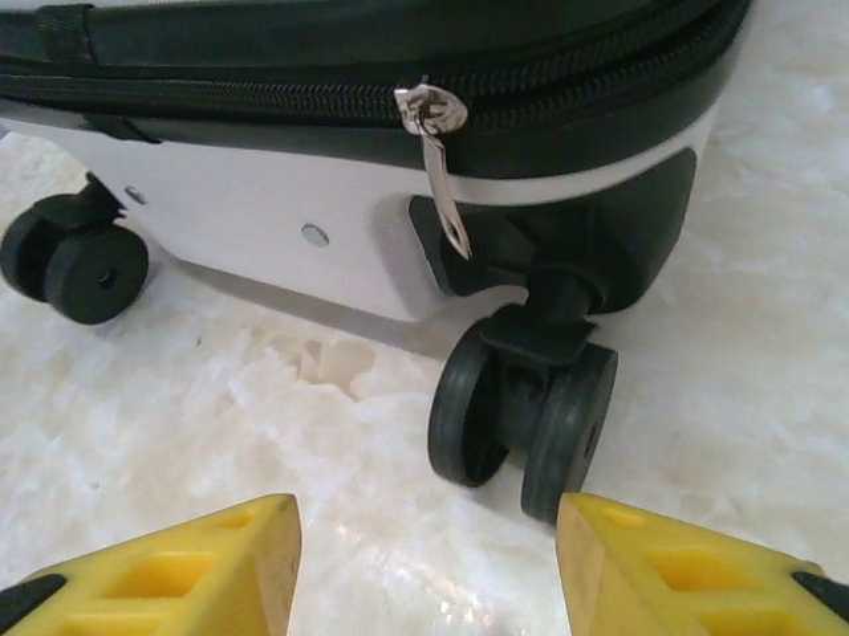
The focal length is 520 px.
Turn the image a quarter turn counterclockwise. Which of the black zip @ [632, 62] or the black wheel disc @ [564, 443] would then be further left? the black zip
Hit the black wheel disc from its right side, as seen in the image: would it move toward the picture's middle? yes
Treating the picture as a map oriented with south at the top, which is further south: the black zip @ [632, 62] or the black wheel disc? the black zip
